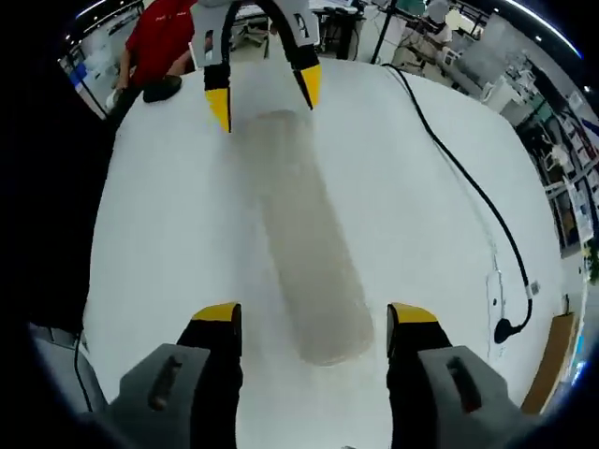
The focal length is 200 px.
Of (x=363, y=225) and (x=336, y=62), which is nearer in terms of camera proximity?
(x=363, y=225)

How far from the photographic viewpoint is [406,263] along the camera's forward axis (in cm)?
17.2

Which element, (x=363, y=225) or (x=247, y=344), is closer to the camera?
(x=247, y=344)

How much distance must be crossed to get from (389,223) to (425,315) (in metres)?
0.113

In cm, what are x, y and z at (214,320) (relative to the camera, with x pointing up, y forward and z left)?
(-5.0, 8.0, 4.7)

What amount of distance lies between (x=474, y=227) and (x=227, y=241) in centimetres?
29.4

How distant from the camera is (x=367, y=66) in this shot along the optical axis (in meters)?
0.297

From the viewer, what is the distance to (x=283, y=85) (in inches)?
9.54

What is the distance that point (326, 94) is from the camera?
242mm

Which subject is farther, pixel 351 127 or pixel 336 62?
pixel 336 62

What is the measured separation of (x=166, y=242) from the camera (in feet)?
0.503

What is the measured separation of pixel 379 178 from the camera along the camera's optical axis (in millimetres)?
201

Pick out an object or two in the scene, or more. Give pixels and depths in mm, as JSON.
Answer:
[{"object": "case", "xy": [303, 238], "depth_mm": 170}]

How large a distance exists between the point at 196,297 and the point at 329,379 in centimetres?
13.6

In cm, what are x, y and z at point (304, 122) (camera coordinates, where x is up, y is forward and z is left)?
(11.7, 21.7, 0.7)

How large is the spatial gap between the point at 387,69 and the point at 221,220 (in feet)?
1.402

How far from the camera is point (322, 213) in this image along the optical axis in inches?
7.08

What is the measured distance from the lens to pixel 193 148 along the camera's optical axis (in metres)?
0.191
